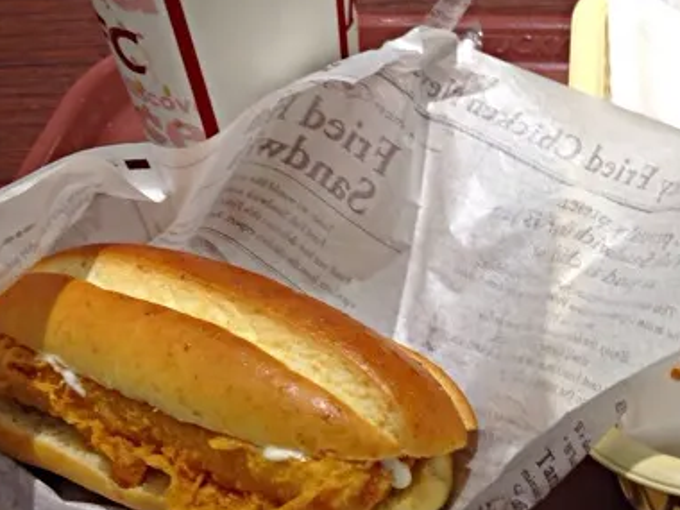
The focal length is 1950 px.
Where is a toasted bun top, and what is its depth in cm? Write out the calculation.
Location: (233, 353)
Edge pixels: (8, 289), (473, 428)
Span in the image = √((473 - 8)² + (428 - 289)²) = 485 px
Actual span ≈ 13.5 cm
Depth = focal length · actual span / span in the image = 1950 · 13.5 / 485 = 54.3 cm
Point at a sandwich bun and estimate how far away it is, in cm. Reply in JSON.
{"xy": [208, 392], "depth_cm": 53.1}
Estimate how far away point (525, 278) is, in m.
0.590
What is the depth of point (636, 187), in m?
0.594
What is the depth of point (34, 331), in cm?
55.8
